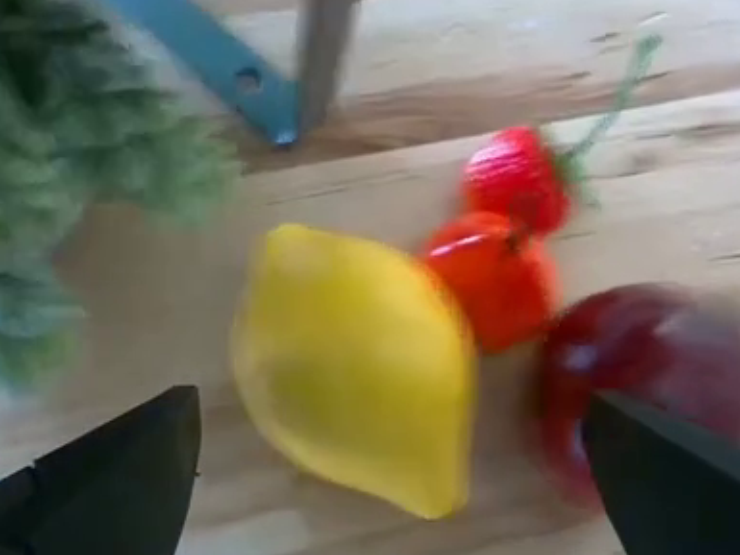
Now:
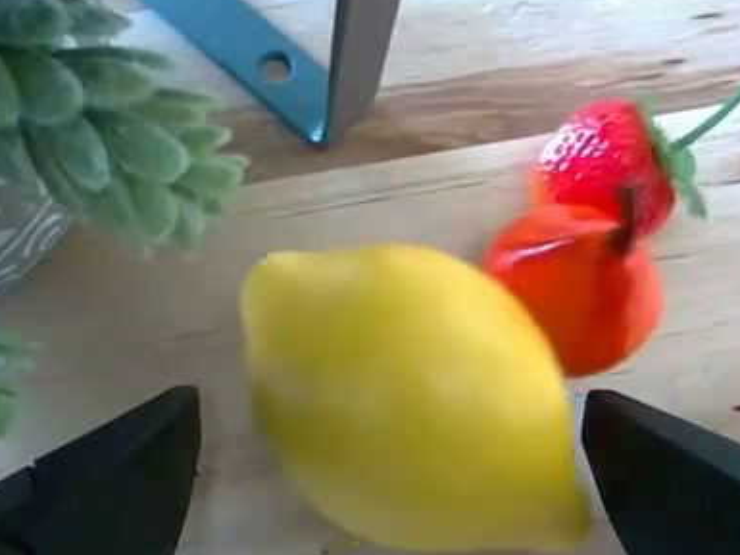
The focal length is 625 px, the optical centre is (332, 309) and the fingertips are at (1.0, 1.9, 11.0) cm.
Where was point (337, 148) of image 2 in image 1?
[300, 148]
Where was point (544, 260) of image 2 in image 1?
[466, 252]
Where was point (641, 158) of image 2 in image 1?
[539, 173]
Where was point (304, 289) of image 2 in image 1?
[285, 275]
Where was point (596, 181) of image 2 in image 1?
[504, 192]
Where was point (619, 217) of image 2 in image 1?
[522, 221]
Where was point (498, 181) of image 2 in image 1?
[434, 175]
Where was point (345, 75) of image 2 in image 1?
[306, 93]
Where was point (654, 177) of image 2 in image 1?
[551, 185]
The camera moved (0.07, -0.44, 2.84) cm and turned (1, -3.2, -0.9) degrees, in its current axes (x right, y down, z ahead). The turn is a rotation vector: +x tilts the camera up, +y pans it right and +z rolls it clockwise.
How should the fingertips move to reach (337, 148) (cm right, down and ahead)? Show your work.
In image 1: (300, 148)
Lens distortion: small, but the point shifts too little to triangulate reliably
Estimated depth ≈ 13.5 cm
Right of the camera = (x - centre x) * depth / focal length = (337 - 332) * 13.5 / 625 = 0.1 cm
Down from the camera = (y - centre y) * depth / focal length = (148 - 309) * 13.5 / 625 = -3.5 cm
Offset = (right, down, depth) - fingertips = (0.1, -3.5, 13.5) - (1.0, 1.9, 11.0) = (-0.9, -5.4, 2.5) cm
Between the fingers? no
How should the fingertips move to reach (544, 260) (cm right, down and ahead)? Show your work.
In image 1: (466, 252)
Lens distortion: small
Without the rotation = (466, 252) rotated by (-1, 3.2, 0.9) degrees = (504, 265)
Parallax in x = 504 - 544 = -40 px
Pixels from centre = 504 - 332 = 172 px
Depth = (focal length * move right - pixels from centre * move ahead) / parallax = (625 * 0.07 - 172 * 2.84) / (-40) = (43.75 - 488.48) / (-40) = -444.73 / (-40) = 11.1 cm
Right of the camera = (x - centre x) * depth / focal length = (544 - 332) * 11.1 / 625 = 3.8 cm
Down from the camera = (y - centre y) * depth / focal length = (260 - 309) * 11.1 / 625 = -0.9 cm
Offset = (right, down, depth) - fingertips = (3.8, -0.9, 11.1) - (1.0, 1.9, 11.0) = (2.8, -2.8, 0.1) cm
Between the fingers? no
